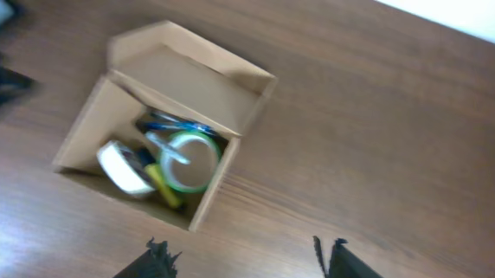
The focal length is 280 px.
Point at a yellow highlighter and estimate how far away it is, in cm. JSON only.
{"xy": [152, 170], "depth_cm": 43.2}
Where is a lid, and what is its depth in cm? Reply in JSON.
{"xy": [204, 82], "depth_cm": 43.1}
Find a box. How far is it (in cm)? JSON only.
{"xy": [174, 74], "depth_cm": 41.7}
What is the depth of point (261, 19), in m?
0.49
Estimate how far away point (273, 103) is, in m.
0.48
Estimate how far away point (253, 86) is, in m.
0.48
